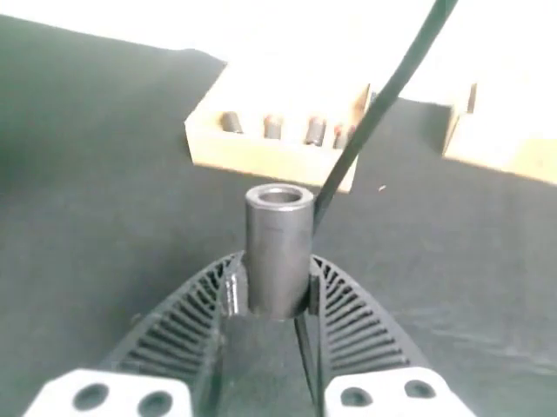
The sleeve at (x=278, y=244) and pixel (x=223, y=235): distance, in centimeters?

21.6

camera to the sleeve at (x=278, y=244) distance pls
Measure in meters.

0.114

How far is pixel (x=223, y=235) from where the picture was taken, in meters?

0.325

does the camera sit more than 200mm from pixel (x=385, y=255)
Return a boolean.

true

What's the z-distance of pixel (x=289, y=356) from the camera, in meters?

0.255

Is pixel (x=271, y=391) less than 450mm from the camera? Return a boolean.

true

